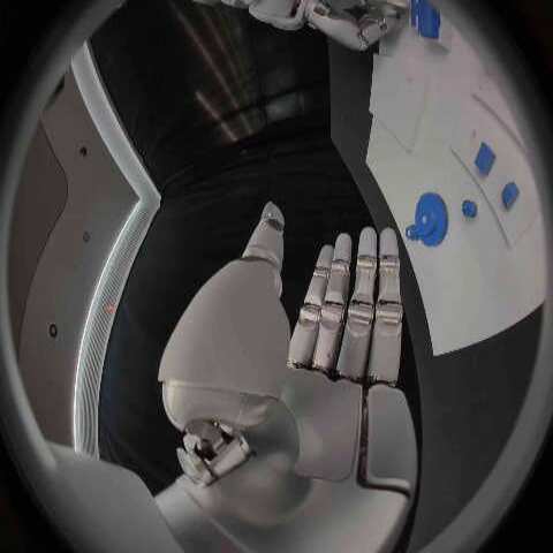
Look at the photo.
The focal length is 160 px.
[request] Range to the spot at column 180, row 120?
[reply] 82.4 centimeters
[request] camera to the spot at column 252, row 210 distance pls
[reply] 89.8 centimeters
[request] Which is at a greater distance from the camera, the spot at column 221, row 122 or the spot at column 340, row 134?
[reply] the spot at column 221, row 122
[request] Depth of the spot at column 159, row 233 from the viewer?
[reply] 110.4 centimeters
